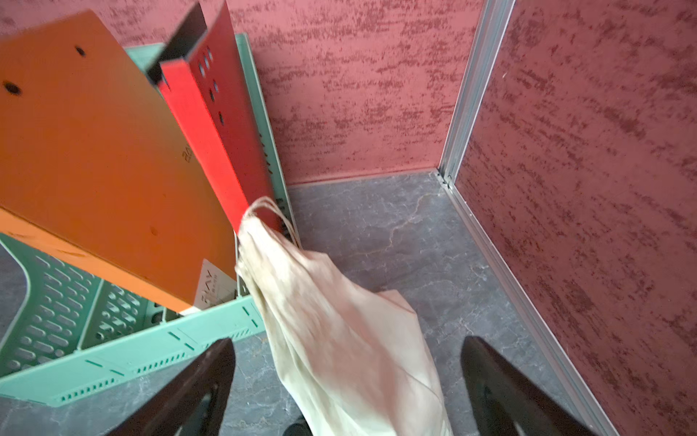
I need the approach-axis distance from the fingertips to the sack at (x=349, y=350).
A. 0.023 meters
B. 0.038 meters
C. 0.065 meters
C.
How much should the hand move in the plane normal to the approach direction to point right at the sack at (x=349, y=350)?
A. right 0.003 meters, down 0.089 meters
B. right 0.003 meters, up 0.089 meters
A.
